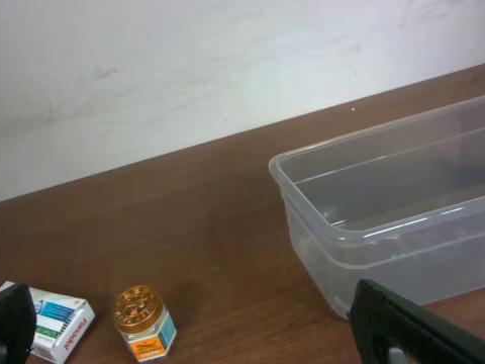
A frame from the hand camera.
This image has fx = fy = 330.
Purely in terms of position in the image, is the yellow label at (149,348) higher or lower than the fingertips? lower
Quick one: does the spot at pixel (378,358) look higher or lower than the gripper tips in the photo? lower
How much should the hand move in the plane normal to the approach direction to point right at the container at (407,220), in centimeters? right by 13.3 centimeters, down by 3.9 centimeters
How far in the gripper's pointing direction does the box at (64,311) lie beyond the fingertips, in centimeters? about 14.7 centimeters
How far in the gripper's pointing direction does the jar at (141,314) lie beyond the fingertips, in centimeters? about 11.1 centimeters
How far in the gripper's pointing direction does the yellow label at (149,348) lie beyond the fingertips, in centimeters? about 10.6 centimeters
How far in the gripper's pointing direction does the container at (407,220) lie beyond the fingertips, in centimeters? about 10.3 centimeters
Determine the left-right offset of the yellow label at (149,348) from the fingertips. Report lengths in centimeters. left by 3.7 centimeters
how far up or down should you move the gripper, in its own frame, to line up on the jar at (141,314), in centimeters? down by 13.1 centimeters
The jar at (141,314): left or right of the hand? left
